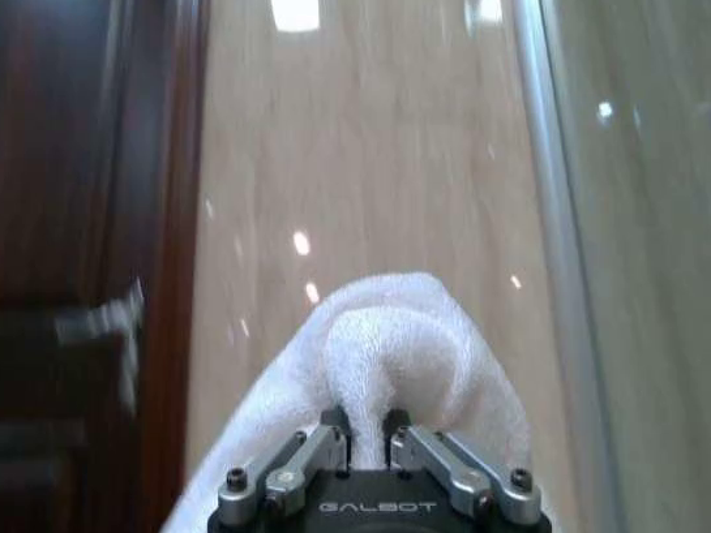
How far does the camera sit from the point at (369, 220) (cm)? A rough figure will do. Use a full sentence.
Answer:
In camera coordinates, the point at (369, 220) has a depth of 62 cm.
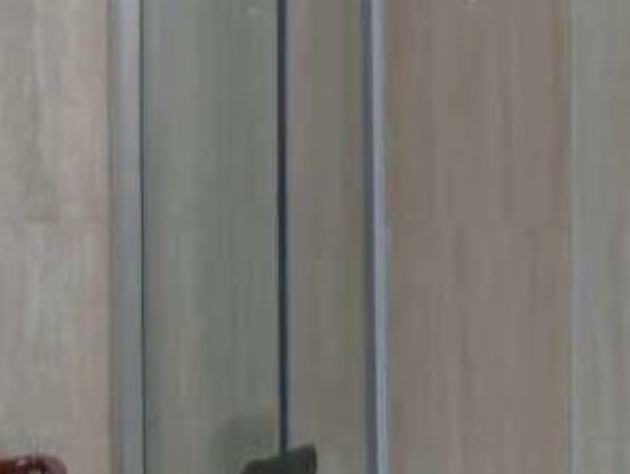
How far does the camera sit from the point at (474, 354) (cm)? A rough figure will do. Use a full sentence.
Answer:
In camera coordinates, the point at (474, 354) has a depth of 120 cm.
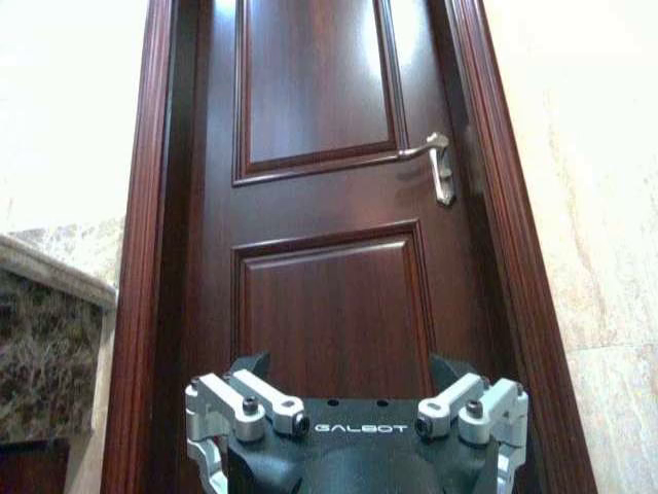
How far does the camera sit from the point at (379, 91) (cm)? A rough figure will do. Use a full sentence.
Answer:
In camera coordinates, the point at (379, 91) has a depth of 86 cm.
